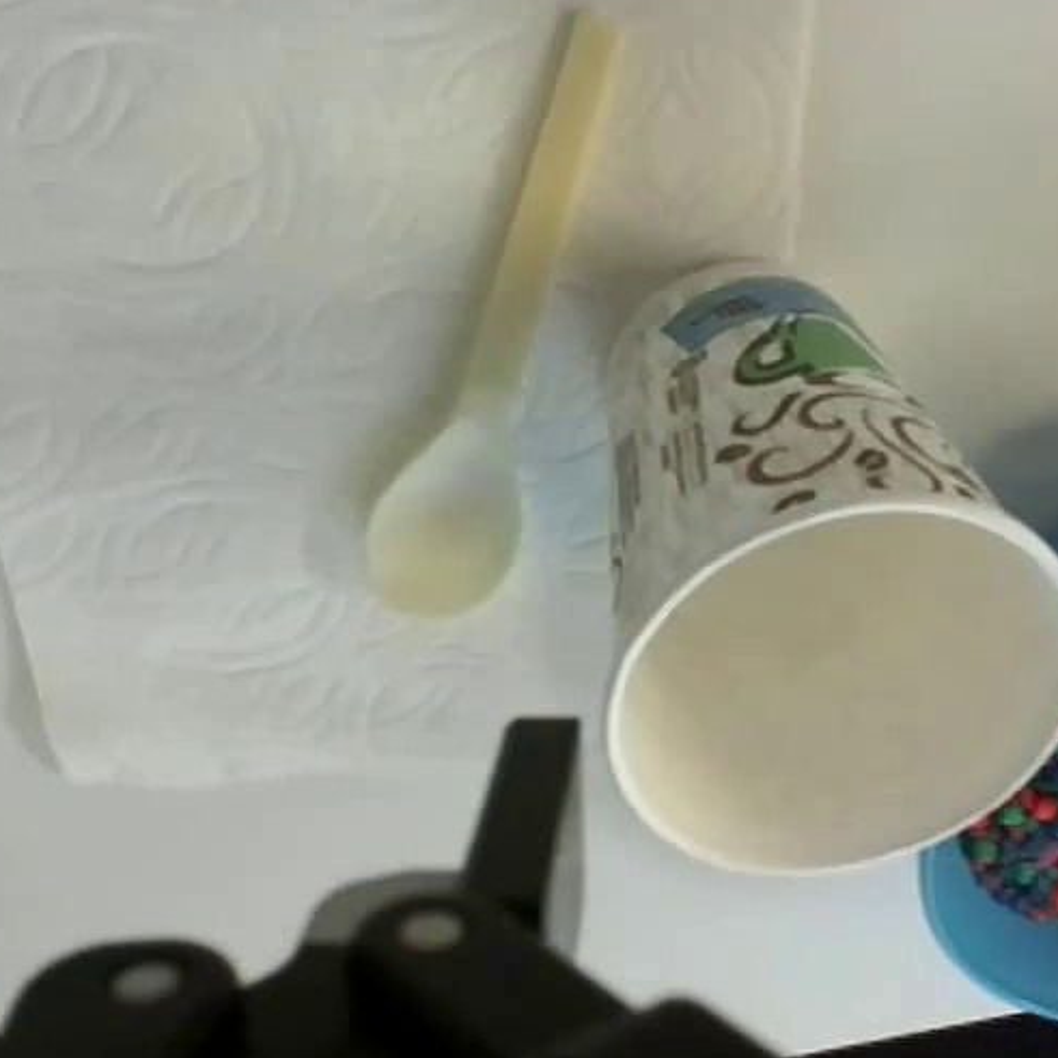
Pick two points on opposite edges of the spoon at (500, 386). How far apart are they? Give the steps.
Physical span ≈ 12.5 cm
Edges: (412, 612), (609, 110)
Apparent span = √((609 - 412)² + (612 - 110)²) = 539 px
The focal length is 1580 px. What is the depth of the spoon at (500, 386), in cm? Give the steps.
Depth = focal length × physical span / apparent span = 1580 × 12.5 / 539 = 36.6 cm
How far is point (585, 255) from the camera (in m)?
0.336
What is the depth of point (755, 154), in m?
0.328
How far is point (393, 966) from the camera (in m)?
0.111
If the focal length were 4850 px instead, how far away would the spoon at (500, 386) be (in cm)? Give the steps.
Depth = focal length × physical span / apparent span = 4850 × 12.5 / 539 = 112.5 cm
